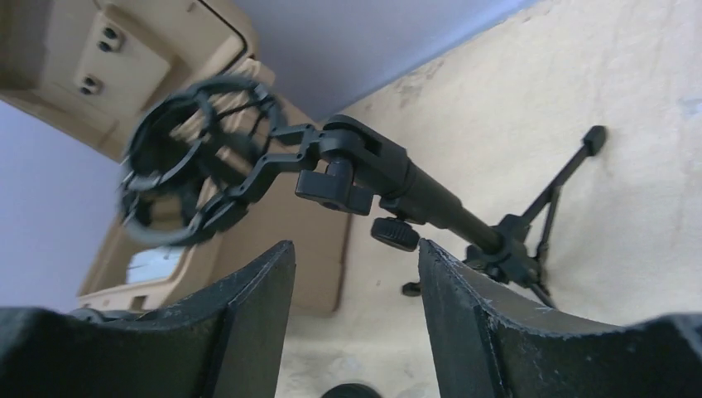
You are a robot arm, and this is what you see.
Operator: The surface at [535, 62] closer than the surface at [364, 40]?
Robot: Yep
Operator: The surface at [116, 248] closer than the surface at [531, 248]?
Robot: Nope
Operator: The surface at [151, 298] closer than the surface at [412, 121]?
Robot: Yep
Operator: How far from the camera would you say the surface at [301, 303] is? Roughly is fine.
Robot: Roughly 35cm.
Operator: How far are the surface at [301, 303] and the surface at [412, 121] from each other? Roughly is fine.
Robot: 24cm
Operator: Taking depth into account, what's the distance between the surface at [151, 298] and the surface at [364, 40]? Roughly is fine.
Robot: roughly 38cm
